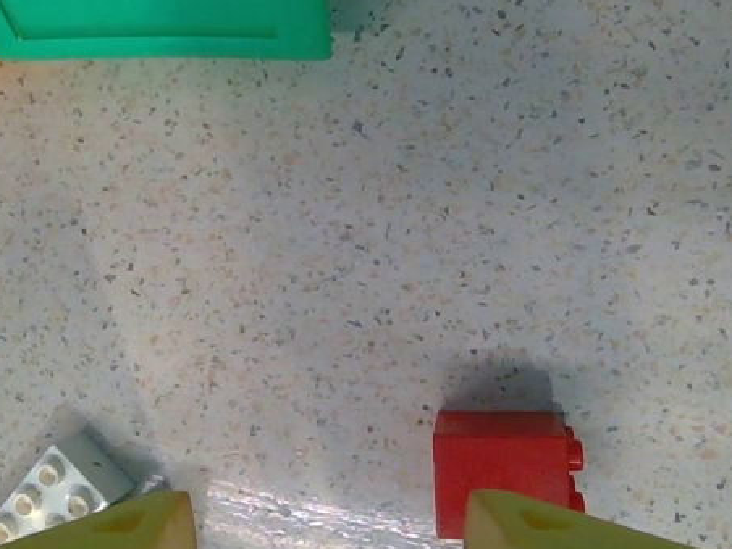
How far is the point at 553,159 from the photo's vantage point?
21.2 centimetres

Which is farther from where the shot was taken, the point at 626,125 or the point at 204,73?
the point at 204,73

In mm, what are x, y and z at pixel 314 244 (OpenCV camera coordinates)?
(-19, -11, 225)

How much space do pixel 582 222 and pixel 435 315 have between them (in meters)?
0.057

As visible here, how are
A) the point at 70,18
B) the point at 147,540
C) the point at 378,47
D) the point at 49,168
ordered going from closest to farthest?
1. the point at 147,540
2. the point at 70,18
3. the point at 378,47
4. the point at 49,168

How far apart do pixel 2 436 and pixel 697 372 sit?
26.1 cm

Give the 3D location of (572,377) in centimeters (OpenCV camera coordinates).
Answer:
(6.8, 3.4, 21.3)

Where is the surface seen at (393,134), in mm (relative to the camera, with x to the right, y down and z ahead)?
(9, -48, 220)

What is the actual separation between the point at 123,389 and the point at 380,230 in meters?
0.117

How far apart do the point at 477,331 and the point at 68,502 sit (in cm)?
15.9

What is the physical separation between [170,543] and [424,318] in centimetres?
15.0

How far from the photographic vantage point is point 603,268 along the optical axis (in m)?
0.210

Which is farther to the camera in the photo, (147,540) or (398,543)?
(398,543)

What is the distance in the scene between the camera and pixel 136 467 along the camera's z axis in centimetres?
23.9

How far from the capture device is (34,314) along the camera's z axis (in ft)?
0.800

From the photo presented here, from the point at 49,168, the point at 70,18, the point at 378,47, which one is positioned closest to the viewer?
the point at 70,18

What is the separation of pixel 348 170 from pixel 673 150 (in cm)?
10.4

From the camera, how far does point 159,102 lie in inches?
9.15

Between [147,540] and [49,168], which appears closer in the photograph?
[147,540]

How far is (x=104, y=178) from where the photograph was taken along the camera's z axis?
0.778ft

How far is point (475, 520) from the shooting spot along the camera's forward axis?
0.088 meters

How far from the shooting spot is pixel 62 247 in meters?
0.241

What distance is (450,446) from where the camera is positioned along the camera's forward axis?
0.189 metres
